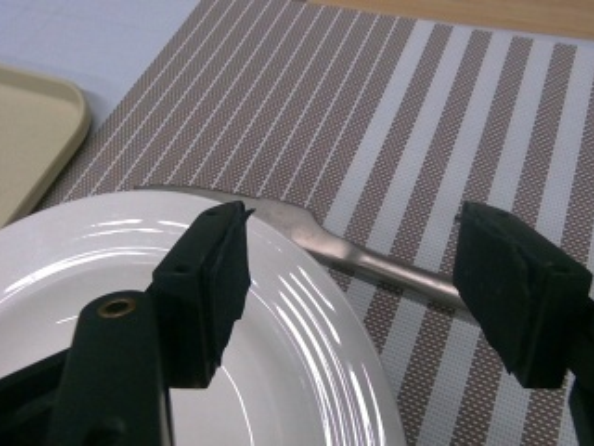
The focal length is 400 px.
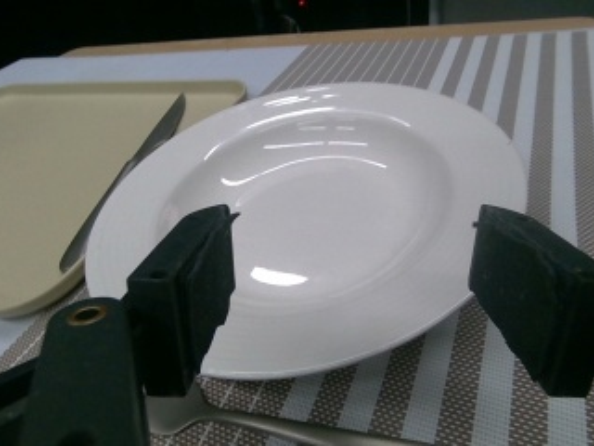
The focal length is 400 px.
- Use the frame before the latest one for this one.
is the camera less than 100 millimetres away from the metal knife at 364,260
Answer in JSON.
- {"result": false}
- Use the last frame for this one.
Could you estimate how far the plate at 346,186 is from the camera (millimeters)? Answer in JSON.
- {"result_mm": 239}
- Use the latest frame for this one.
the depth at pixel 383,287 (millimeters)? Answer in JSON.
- {"result_mm": 157}
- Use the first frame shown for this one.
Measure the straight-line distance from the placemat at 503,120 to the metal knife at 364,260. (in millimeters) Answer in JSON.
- {"result_mm": 108}
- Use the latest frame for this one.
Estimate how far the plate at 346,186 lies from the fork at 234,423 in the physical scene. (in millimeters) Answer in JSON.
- {"result_mm": 139}
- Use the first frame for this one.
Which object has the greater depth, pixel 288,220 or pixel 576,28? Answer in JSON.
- {"result": "pixel 576,28"}
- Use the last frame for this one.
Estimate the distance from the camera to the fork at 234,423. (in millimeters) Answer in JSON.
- {"result_mm": 157}
